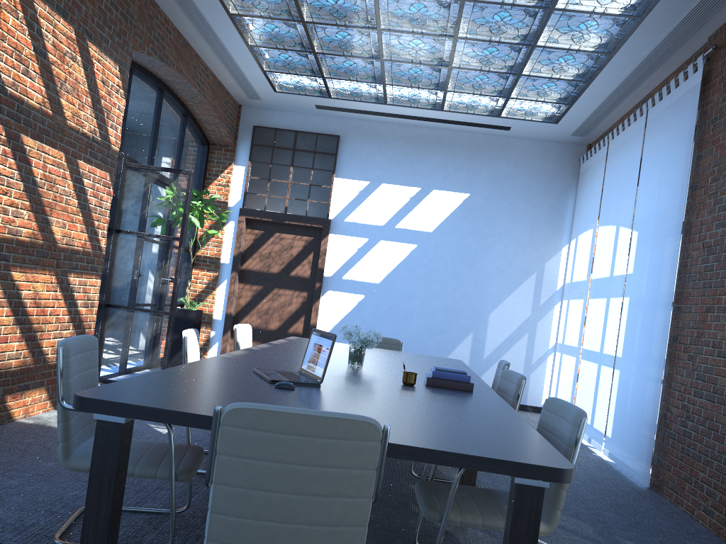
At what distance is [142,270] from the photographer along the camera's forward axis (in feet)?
22.9

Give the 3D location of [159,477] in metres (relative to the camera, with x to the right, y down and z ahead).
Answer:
(-0.93, 0.83, 2.87)

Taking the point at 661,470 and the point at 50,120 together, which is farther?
the point at 661,470

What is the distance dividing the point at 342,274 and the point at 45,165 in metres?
5.15

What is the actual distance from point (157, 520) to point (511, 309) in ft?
22.6

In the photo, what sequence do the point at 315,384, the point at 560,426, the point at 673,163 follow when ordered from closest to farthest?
the point at 560,426, the point at 315,384, the point at 673,163

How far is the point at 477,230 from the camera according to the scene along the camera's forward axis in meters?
9.33

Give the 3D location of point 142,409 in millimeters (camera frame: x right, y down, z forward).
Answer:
(-779, 398, 2215)

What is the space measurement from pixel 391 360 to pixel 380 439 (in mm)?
3439

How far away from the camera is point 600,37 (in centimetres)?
586

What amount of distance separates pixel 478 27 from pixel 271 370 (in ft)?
13.8

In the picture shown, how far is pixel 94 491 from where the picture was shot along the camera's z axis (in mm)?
2309

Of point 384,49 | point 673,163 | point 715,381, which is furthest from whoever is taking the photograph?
point 384,49

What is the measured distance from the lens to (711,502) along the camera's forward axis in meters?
4.45

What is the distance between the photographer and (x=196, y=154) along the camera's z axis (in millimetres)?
9294

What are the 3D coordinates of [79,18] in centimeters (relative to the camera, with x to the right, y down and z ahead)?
(-226, -222, 500)

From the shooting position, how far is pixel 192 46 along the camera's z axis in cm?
742

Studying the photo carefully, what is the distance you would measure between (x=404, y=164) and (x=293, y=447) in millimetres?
7911

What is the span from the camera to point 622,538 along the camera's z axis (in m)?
4.01

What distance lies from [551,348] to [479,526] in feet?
22.3

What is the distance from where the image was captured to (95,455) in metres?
2.31

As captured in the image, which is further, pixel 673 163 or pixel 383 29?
pixel 383 29

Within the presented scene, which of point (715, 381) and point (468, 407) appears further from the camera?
point (715, 381)
